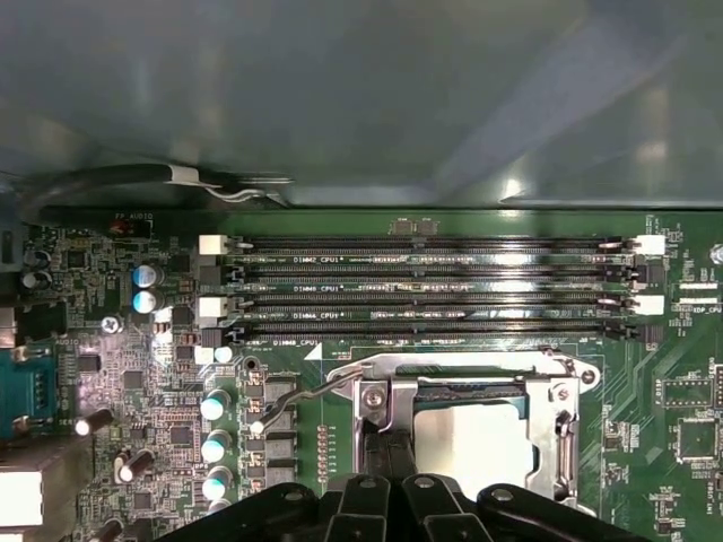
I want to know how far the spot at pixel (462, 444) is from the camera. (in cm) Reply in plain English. Relative to the camera, the spot at pixel (462, 444) sits at a depth of 16.4 centimeters.
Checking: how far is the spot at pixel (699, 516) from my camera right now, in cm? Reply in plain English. Seen from the camera, the spot at pixel (699, 516) lies at a depth of 17.5 centimeters.
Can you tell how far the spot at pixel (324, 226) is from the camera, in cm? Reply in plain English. The spot at pixel (324, 226) is at a depth of 16.3 centimeters.
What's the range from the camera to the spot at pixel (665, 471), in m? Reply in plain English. The depth of the spot at pixel (665, 471) is 0.174 meters.
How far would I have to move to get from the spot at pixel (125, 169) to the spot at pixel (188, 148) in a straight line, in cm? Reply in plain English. From the spot at pixel (125, 169) to the spot at pixel (188, 148) it is 1.9 centimeters.
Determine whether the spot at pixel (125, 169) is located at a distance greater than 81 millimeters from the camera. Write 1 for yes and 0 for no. 1
